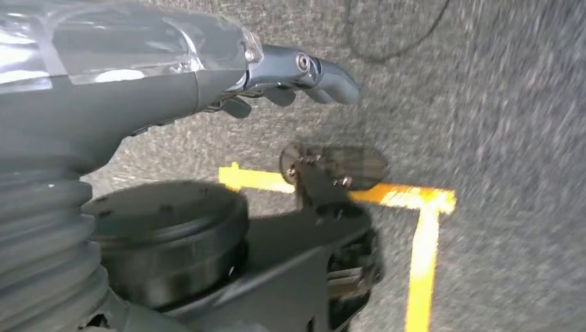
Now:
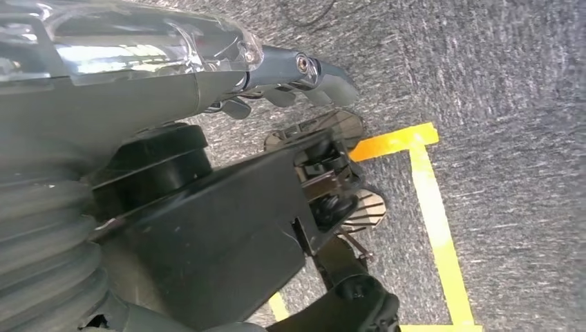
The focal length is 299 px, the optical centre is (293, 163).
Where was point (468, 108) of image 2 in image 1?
[494, 192]
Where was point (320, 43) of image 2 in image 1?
[372, 75]
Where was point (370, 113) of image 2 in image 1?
[397, 161]
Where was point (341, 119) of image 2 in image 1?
[366, 156]
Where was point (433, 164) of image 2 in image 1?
[440, 229]
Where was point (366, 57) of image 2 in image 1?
[414, 106]
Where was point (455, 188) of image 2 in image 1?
[453, 259]
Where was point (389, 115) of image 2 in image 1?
[415, 170]
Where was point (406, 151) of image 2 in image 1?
[418, 210]
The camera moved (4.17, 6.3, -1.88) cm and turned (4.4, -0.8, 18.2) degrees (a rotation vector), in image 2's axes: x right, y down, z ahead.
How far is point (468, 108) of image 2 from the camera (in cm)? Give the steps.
Same point in image 1: (494, 192)
Lens distortion: small
Corrected for the turn = (494, 192) rotated by (-4.4, 0.8, -18.2) degrees = (503, 149)
Parallax in y = 149 − 108 = 41 px
Pixels from centre = 149 − 163 = -14 px
Depth = (focal length × move down − pixels from centre × move ahead) / parallax = (299 × 6.3 − (-14) × (-1.88)) / 41 = (1883.7 − 26.32) / 41 = 1857.38 / 41 = 45.3 cm
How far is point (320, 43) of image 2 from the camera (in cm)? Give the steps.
Same point in image 1: (372, 75)
Lens distortion: small
Corrected for the turn = (372, 75) rotated by (-4.4, 0.8, -18.2) degrees = (347, 79)
Parallax in y = 79 − 43 = 36 px
Pixels from centre = 79 − 163 = -84 px
Depth = (focal length × move down − pixels from centre × move ahead) / parallax = (299 × 6.3 − (-84) × (-1.88)) / 36 = (1883.7 − 157.92) / 36 = 1725.78 / 36 = 47.9 cm
